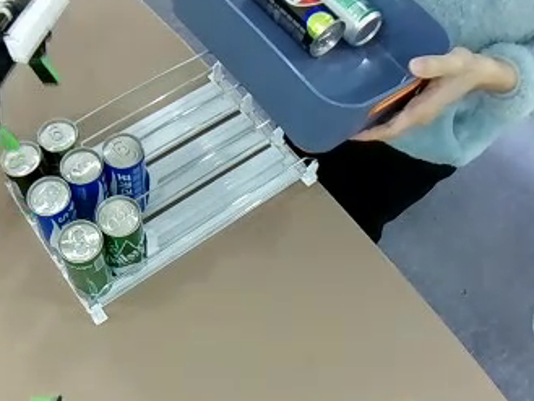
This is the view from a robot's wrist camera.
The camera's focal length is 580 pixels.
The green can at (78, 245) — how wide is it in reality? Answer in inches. Around 1.8 inches, I'd say.
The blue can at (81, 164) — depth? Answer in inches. 26.5 inches from the camera.
